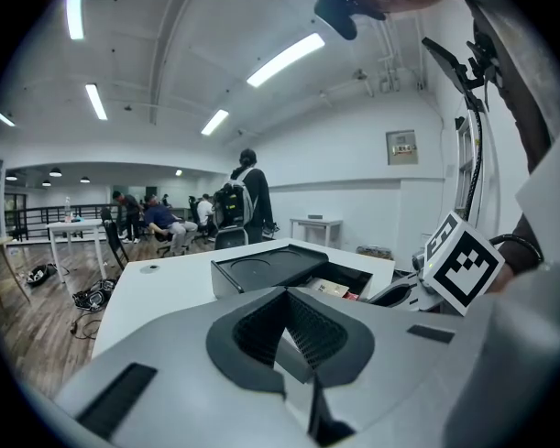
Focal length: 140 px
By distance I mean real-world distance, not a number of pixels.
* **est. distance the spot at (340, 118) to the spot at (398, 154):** 1.24 meters
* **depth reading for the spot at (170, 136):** 2.90 meters
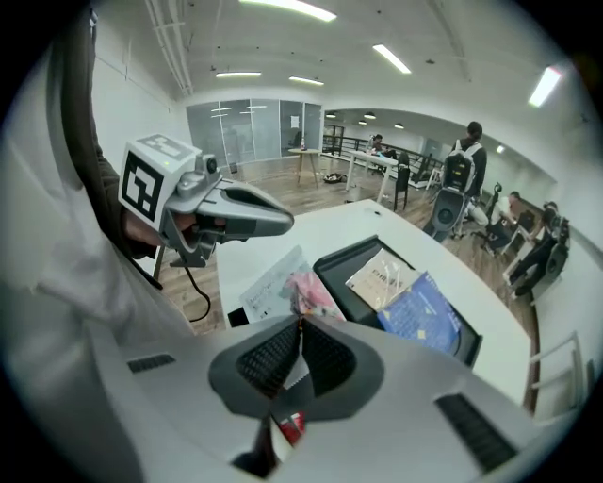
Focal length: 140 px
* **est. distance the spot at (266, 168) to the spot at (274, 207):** 4.38 meters
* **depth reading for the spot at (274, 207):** 0.17 meters
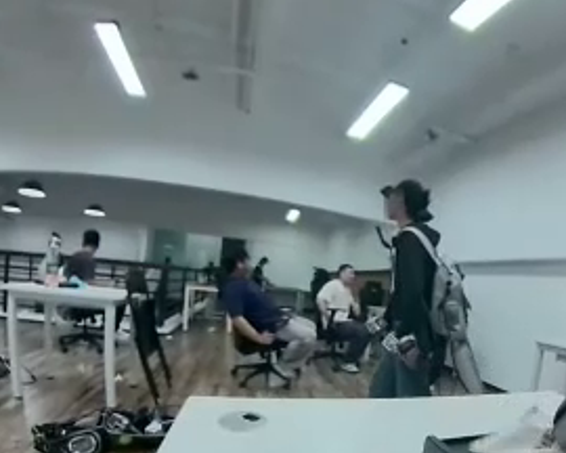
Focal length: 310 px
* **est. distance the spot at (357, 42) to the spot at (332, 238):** 2.98 meters
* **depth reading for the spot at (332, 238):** 5.25 meters
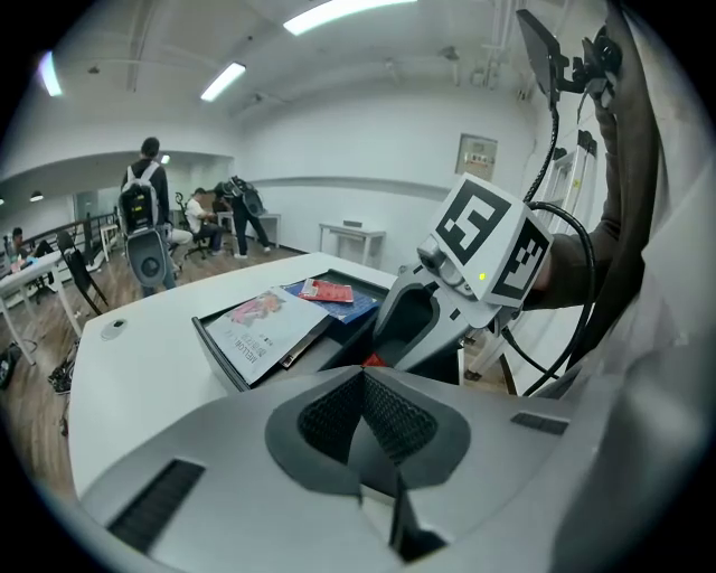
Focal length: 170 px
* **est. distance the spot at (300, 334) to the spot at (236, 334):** 0.06 meters
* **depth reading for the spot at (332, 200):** 2.54 meters
